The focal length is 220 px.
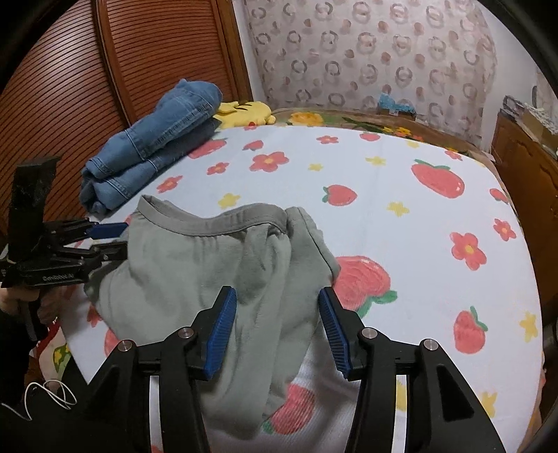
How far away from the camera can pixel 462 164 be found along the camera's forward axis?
0.753ft

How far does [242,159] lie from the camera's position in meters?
0.290

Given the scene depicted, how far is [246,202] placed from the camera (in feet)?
0.732

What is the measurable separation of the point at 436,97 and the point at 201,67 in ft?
5.903

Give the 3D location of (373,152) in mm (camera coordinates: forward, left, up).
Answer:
(259, -127, 112)

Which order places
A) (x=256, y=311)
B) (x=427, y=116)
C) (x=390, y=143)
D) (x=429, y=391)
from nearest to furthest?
1. (x=429, y=391)
2. (x=256, y=311)
3. (x=390, y=143)
4. (x=427, y=116)

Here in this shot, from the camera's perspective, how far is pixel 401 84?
1.373m

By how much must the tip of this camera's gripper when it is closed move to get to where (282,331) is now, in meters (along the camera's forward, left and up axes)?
(0.000, -0.003, -0.019)

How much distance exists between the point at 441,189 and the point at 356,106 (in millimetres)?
2038

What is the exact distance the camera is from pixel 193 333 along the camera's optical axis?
7.9 cm

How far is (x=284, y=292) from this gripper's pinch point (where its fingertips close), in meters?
0.012

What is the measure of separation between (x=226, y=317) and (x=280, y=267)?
0.173 ft

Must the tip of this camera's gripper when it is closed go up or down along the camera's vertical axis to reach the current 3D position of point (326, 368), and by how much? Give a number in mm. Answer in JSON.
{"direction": "down", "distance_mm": 35}

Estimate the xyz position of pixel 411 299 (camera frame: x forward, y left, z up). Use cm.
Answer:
(12.6, -8.9, -4.0)

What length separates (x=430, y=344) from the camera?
6.5 cm

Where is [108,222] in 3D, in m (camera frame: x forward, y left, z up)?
(0.275, 0.252, 0.026)

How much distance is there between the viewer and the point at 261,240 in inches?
6.02

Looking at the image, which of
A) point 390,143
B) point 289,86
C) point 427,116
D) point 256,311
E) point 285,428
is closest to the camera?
point 285,428

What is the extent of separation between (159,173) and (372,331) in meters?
0.363

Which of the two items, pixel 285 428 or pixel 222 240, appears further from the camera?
pixel 222 240

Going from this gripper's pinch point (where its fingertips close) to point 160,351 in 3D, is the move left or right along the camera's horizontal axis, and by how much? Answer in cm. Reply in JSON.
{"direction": "left", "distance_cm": 4.5}

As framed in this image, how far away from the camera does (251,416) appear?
92mm

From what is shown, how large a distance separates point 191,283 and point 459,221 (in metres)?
0.244

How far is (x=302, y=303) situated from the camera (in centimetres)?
13.4

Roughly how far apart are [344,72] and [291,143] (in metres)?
1.979

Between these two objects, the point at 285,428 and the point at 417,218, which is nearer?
the point at 285,428
